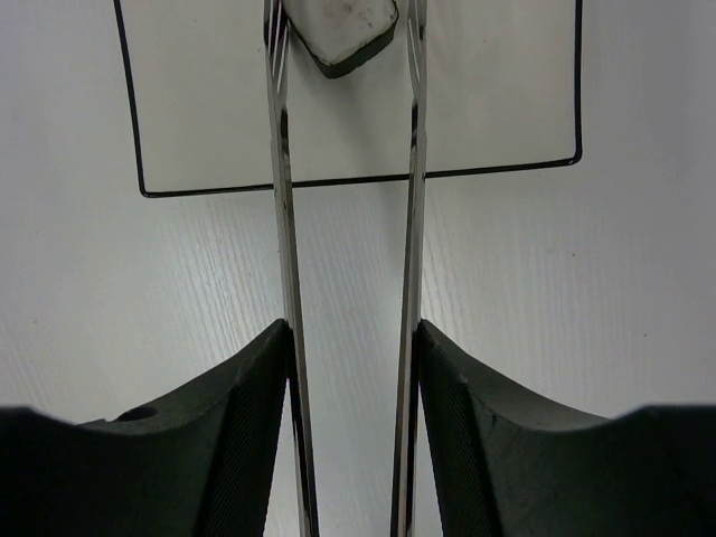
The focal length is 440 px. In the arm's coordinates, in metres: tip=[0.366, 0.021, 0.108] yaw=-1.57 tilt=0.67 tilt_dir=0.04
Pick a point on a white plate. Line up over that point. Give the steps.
White plate: at (503, 56)
Going straight down, the gripper lands at: (357, 273)
Gap right in the picture ≈ 0.073 m
Gap up in the picture ≈ 0.110 m
Picture right, in the arm's axes = (cos(yaw), sin(yaw)) = (cos(-1.57), sin(-1.57)) = (0.001, -1.000)
Picture up, in the arm's axes = (-sin(yaw), cos(yaw)) = (1.000, 0.001)
Move = gap right × picture right + gap up × picture up = 0.073 × (0.001, -1.000) + 0.110 × (1.000, 0.001) = (0.110, -0.073) m
New position = tip + move = (0.366, 0.021) + (0.110, -0.073) = (0.476, -0.052) m
Distance to move = √(0.110² + (-0.073)²) = 0.132 m
Lined up to begin with (within 0.02 m)? 0.132 ≥ 0.02, so no
